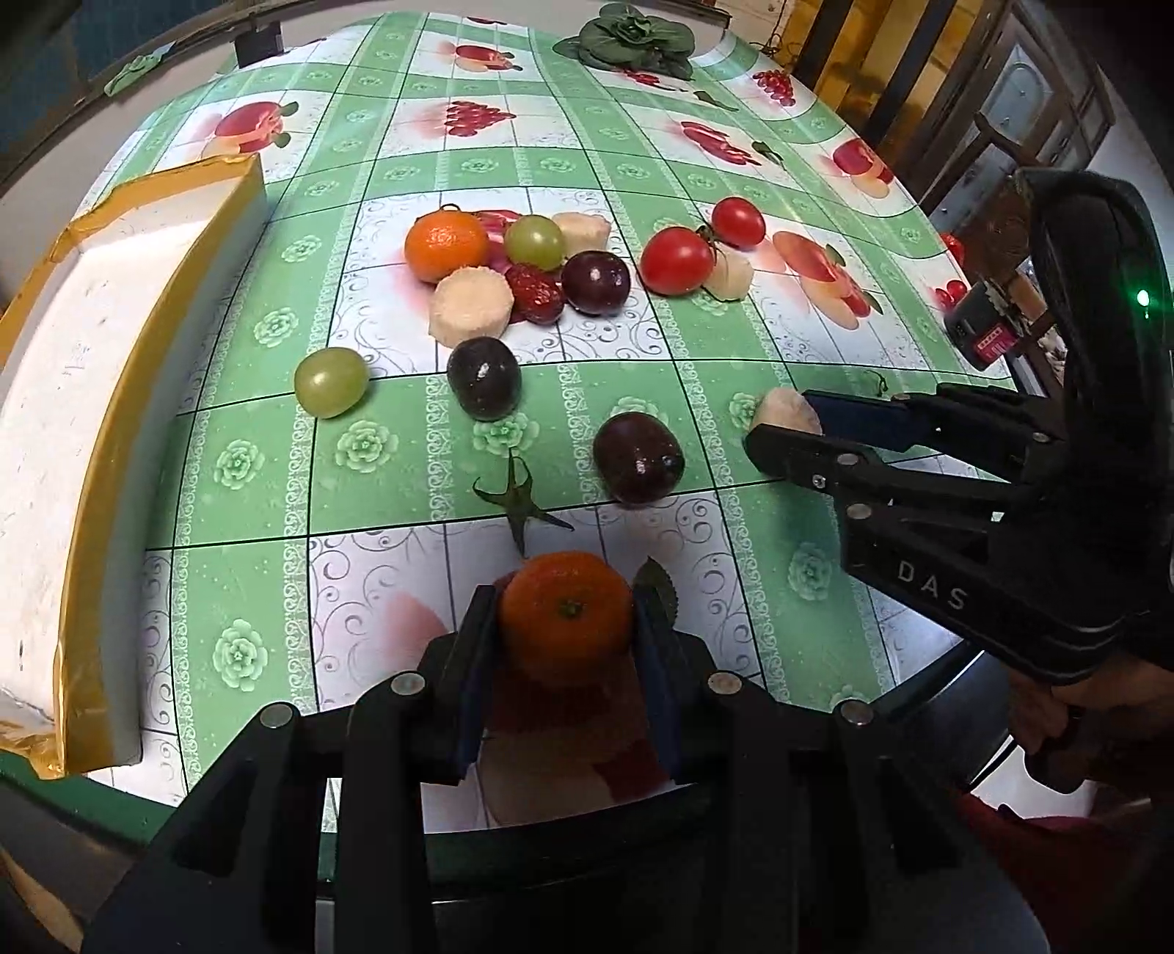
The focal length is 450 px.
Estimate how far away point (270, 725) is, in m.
0.06
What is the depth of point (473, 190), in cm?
21.4
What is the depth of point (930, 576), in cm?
7.5
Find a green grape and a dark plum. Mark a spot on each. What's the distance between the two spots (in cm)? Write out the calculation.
Green grape: at (332, 376), depth ≈ 13.3 cm
Dark plum: at (483, 372), depth ≈ 13.9 cm
Difference in the image plane ≈ 5.1 cm
Depth difference = 13.9 - 13.3 = 0.6 cm
Distance = √(difference in the image plane² + depth difference²) = √(5.1² + 0.6²) = 5.1 cm
